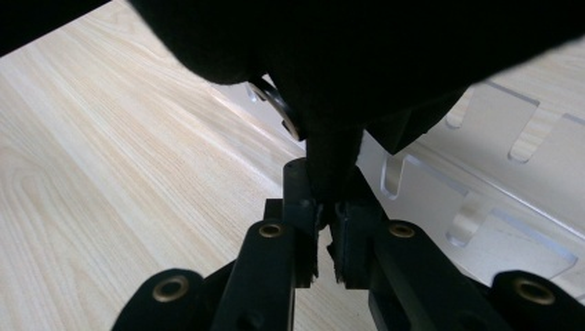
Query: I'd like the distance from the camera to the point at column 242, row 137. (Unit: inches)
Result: 9.4 in
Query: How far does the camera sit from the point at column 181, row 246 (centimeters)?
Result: 19.2 cm
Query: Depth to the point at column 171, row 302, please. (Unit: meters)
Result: 0.055 m
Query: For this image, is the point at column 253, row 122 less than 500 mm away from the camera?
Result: yes
